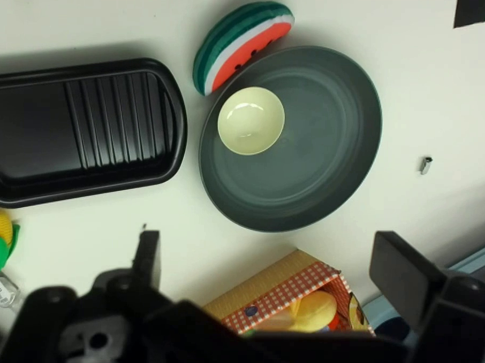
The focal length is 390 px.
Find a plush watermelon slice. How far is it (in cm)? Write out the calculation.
Position in the image: (259, 22)
Endpoints: (220, 20), (250, 58)
Size in pixels = sqrt((250 - 220)^2 + (58 - 20)^2) = 48 px
Physical size: about 5.2 cm
Distance from the camera = focal length * physical size / size in pixels = 390 * 5.2 / 48 = 42.2 cm
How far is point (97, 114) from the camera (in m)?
0.473
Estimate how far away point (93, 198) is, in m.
0.518
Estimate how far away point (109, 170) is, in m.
0.507
